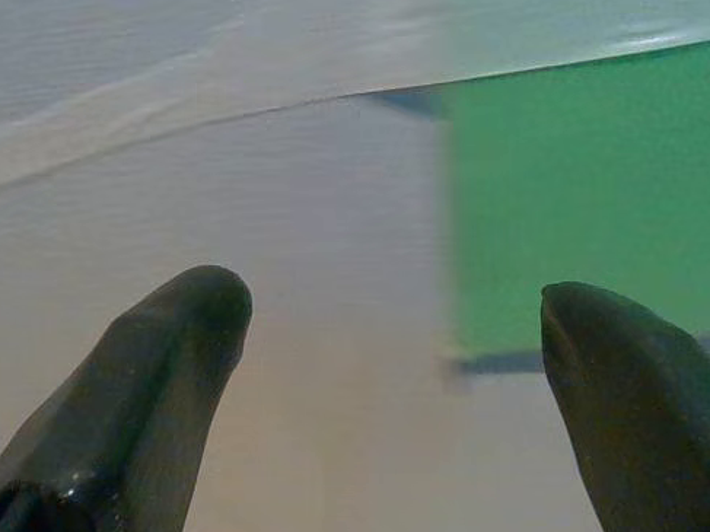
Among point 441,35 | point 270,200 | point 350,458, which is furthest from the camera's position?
point 350,458

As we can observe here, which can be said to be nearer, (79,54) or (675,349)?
(675,349)

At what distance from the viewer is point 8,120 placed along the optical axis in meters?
0.169

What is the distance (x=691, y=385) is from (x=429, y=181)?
0.404 ft

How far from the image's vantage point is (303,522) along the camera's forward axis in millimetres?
282

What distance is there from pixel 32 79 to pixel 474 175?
0.130m

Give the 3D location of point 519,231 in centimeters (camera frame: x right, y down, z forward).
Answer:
(5.3, -1.1, 19.2)

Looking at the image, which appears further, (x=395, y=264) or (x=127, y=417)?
(x=395, y=264)

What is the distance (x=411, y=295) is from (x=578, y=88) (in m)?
0.086

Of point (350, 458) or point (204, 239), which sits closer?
point (204, 239)

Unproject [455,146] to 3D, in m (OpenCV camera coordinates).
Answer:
(0.030, -0.035, 0.175)

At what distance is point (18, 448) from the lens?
0.061m

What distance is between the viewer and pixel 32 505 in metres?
0.056

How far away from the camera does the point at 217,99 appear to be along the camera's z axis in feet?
0.551

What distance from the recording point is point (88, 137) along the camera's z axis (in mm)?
174

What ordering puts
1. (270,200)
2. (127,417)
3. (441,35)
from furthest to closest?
1. (270,200)
2. (441,35)
3. (127,417)

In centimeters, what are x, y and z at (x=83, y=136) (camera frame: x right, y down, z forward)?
(-8.1, -3.9, 17.3)

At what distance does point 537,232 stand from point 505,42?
0.063 meters

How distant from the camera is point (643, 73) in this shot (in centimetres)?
16.1

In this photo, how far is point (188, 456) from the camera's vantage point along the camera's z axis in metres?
0.079

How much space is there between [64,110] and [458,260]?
5.12 inches

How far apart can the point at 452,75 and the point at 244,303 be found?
0.095 metres

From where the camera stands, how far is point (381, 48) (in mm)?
159
